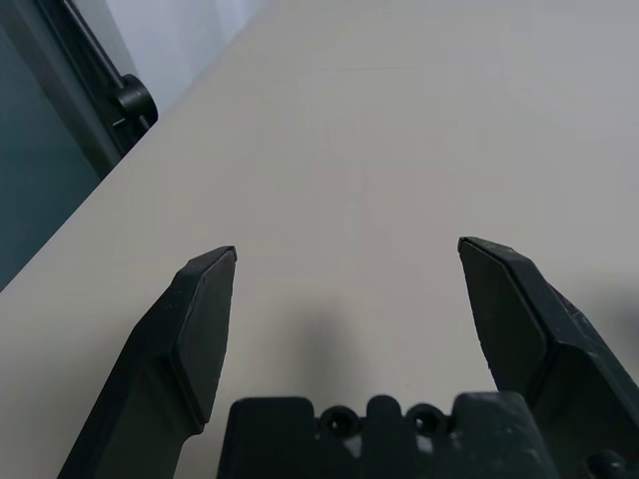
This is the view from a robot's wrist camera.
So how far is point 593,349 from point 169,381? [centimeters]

8.3 centimeters.

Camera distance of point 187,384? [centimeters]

8.1 centimeters.

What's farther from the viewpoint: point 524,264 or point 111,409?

Point 524,264.

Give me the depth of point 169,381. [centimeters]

8.0 centimeters.

